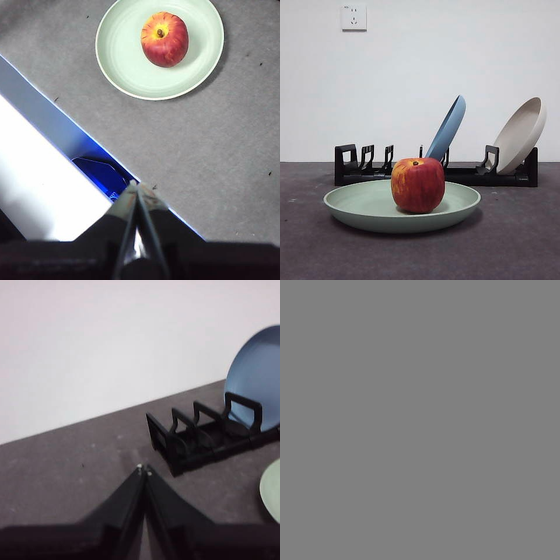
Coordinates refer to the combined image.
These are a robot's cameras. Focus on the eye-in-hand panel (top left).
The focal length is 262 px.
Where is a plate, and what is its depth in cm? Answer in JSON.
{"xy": [122, 52], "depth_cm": 44.0}
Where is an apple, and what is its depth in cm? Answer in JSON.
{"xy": [165, 39], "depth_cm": 36.3}
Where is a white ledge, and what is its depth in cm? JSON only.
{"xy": [11, 169], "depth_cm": 42.0}
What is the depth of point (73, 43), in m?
0.46
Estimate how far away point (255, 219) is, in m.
0.36
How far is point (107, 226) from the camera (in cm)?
8.7
